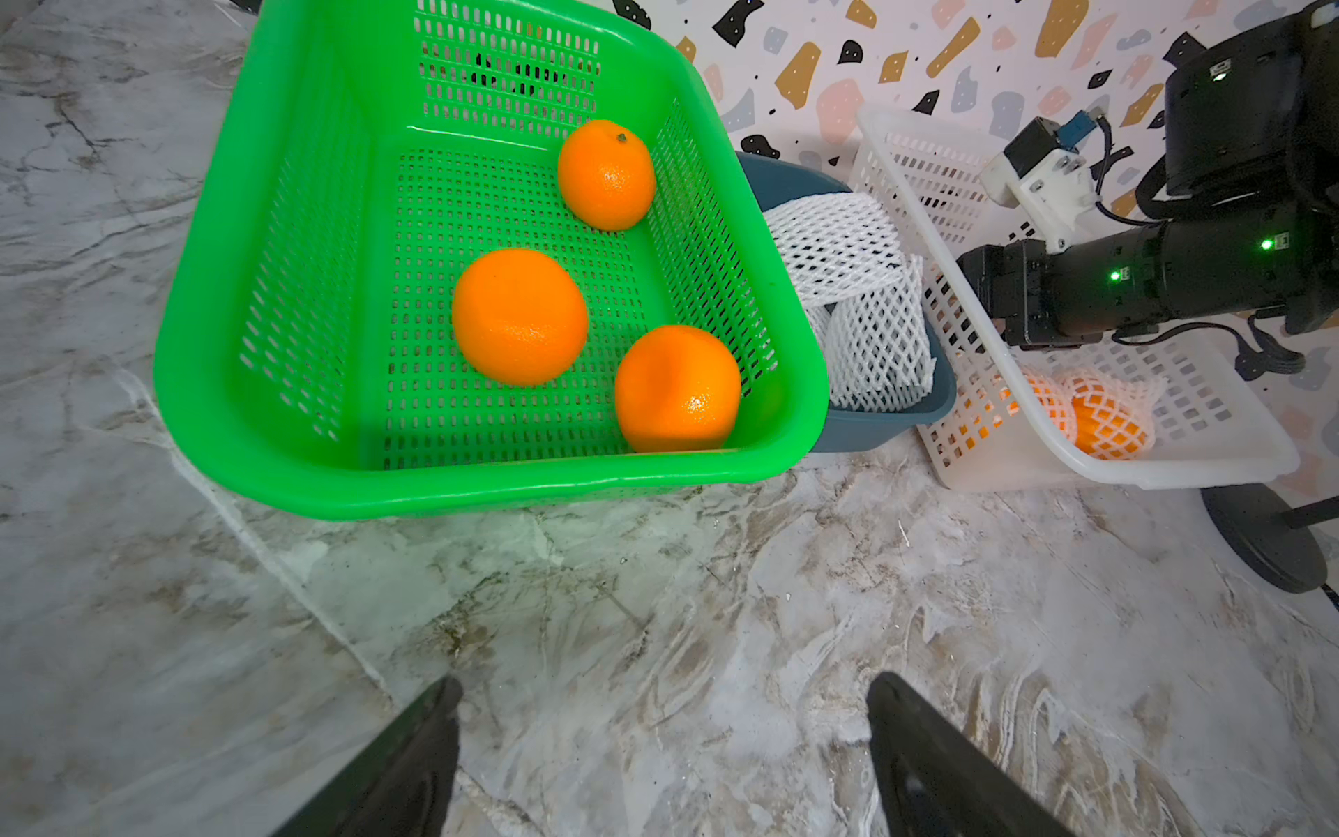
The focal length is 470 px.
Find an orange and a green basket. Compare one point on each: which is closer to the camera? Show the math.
Orange: at (676, 385), depth ≈ 24.0 cm
Green basket: at (406, 109), depth ≈ 34.6 cm
Compare the depths: 24.0 < 34.6
Answer: orange
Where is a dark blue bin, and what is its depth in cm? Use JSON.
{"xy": [783, 181], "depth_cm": 39.4}
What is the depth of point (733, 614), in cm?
26.3
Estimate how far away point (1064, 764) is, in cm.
28.0
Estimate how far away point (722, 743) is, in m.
0.231
